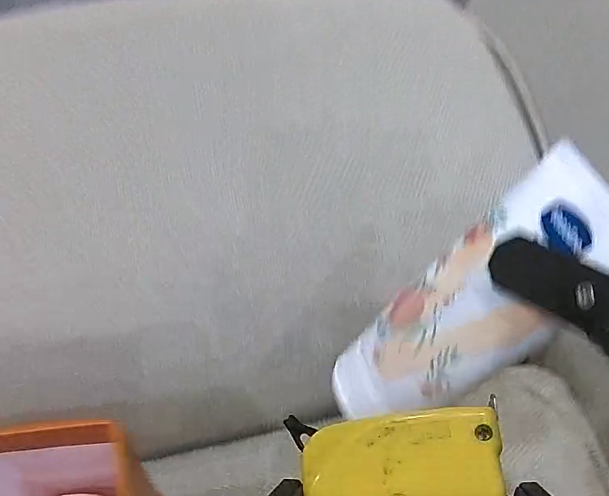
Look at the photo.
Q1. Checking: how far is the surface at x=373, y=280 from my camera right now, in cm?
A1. 28 cm

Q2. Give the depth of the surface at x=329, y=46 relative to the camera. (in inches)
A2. 12 in

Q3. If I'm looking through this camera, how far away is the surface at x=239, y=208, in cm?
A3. 27 cm

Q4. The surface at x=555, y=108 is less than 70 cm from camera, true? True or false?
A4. True

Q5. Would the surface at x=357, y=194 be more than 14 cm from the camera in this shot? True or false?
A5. True

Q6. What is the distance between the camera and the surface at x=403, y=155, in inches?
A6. 12 in

